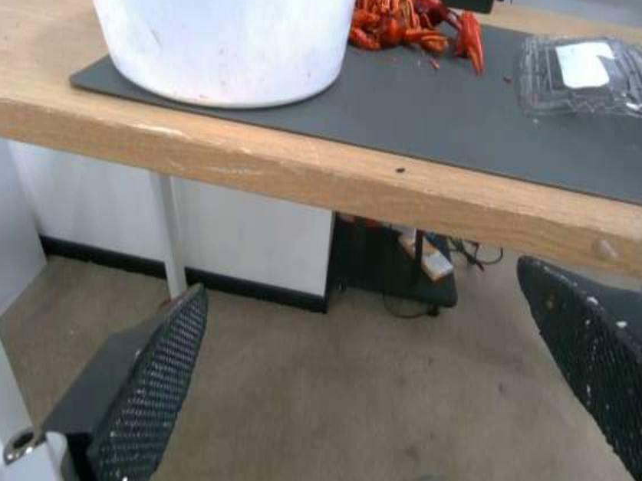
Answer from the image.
direct distance the point at [566, 119]–the point at [635, 462] (inches) = 12.1
direct distance the point at [21, 480]–the point at [437, 459] (inches) = 39.2
direct distance the point at [450, 387]–the point at [486, 37] (inches) = 30.7
the point at [486, 37] camera depth (inches) = 19.4
the point at [450, 387] distance from viewpoint (inches) = 41.5
the point at [635, 462] z distance from camera (inches) = 2.9
